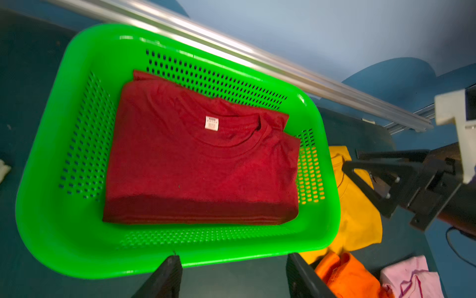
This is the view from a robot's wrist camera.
With the gripper opened to 12cm, will the dark red t-shirt fit between the fingers?
Nope

Guess the length of the dark red t-shirt.
Approx. 29.9cm

Estimate the distance from the camera to the basket.
Approx. 14.1cm

How far is the basket at column 64, row 232 to the dark red t-shirt at column 201, row 165?
Approx. 15.6cm

